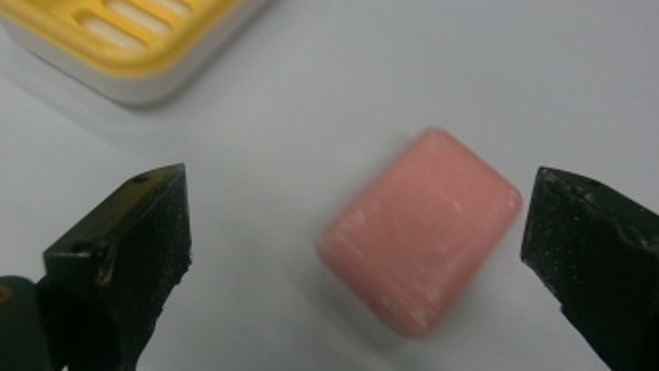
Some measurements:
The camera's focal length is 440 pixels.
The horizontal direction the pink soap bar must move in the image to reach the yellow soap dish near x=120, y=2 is left.
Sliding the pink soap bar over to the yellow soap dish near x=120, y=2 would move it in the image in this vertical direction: up.
